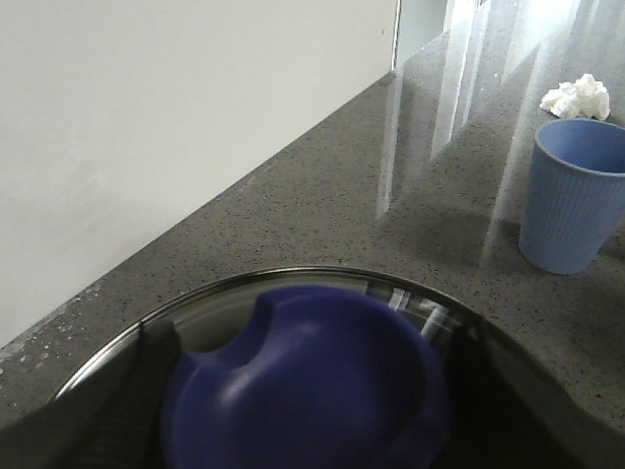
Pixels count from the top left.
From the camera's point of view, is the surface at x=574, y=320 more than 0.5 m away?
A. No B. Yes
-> A. No
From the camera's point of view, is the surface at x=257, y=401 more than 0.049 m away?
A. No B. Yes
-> B. Yes
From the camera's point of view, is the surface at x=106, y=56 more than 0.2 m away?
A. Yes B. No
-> A. Yes
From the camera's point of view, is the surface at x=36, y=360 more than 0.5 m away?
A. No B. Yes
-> A. No
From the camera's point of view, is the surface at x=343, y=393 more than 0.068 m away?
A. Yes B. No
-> A. Yes
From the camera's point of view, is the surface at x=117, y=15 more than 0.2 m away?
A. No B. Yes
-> B. Yes
